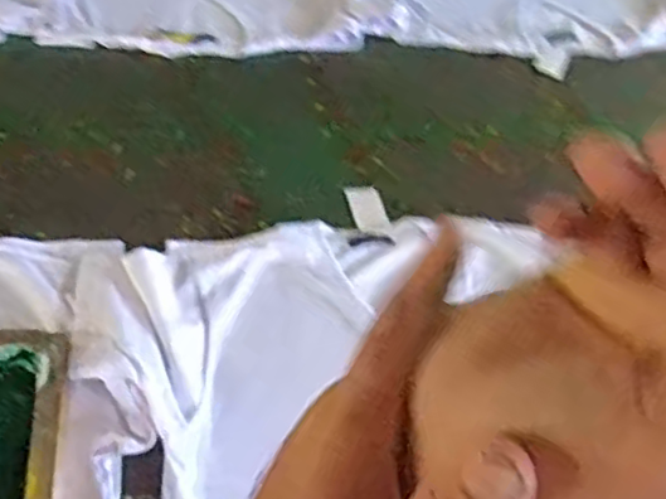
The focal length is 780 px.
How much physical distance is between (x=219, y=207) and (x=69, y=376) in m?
0.28

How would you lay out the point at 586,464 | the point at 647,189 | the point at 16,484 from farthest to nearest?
the point at 16,484 → the point at 647,189 → the point at 586,464

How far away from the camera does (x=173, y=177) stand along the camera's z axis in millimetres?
904

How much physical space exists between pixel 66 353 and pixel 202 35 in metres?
0.58

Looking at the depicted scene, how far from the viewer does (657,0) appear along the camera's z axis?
133.0cm

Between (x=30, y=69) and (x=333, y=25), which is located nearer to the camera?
(x=30, y=69)

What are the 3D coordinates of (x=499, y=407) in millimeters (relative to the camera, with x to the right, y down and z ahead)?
(45, 44, 227)

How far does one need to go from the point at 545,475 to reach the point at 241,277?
62.6cm

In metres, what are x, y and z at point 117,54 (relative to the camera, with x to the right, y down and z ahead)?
(-0.304, -0.274, 1.064)

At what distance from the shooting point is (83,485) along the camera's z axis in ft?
2.01

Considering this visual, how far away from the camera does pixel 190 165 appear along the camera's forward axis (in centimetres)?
92.2

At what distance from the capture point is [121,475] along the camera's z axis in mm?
639

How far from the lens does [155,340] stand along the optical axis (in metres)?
0.72

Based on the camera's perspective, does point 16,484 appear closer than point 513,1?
Yes

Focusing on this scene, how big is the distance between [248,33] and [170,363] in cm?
60.7

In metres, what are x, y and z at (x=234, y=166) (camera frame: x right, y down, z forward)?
(-0.120, -0.099, 0.930)

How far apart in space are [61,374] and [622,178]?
56.1 centimetres

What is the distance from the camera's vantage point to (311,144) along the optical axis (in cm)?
97.4

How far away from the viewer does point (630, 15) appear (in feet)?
4.21

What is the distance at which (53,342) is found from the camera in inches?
26.90

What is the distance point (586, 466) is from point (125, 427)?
0.53m

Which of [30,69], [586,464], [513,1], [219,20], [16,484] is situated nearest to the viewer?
[586,464]

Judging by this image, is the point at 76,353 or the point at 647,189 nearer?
the point at 647,189
